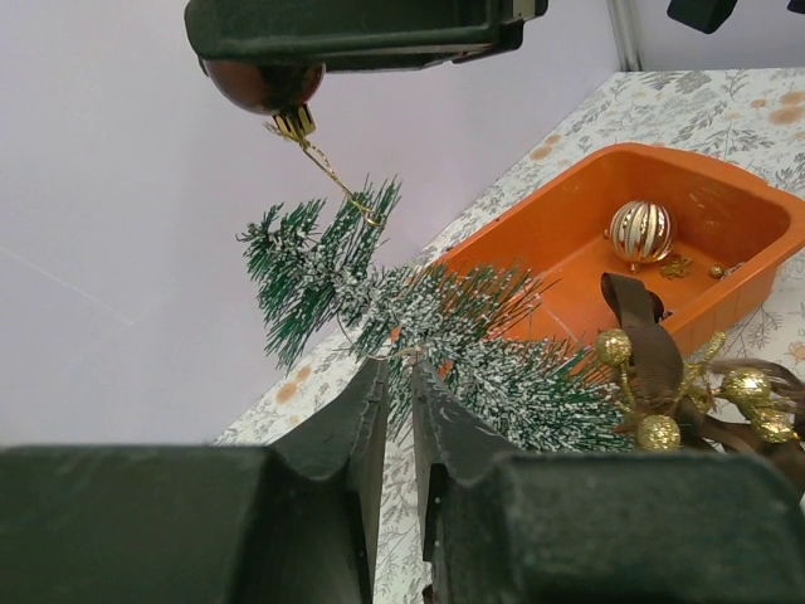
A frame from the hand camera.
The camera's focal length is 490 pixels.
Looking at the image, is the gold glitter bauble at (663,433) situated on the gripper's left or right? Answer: Right
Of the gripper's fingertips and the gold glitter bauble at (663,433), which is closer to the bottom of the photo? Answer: The gold glitter bauble at (663,433)
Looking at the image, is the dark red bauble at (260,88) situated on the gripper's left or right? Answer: Left
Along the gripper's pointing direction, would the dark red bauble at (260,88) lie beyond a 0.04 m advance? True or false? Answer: True
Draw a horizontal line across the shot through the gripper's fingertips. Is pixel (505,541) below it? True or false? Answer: True
